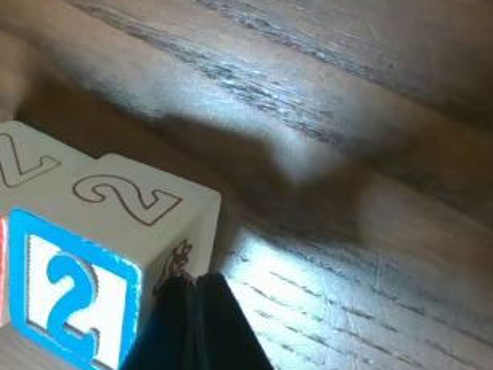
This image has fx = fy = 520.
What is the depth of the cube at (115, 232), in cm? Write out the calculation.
Actual size: about 4.1 cm
Opposite edges: (26, 334), (168, 174)
Size in the image = sqrt((168 - 26)^2 + (334 - 174)^2) = 214 px
Distance from the camera = focal length * actual size / size in the image = 520 * 4.1 / 214 = 10.0 cm
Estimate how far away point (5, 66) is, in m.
0.128
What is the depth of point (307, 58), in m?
0.091
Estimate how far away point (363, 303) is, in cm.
9.9
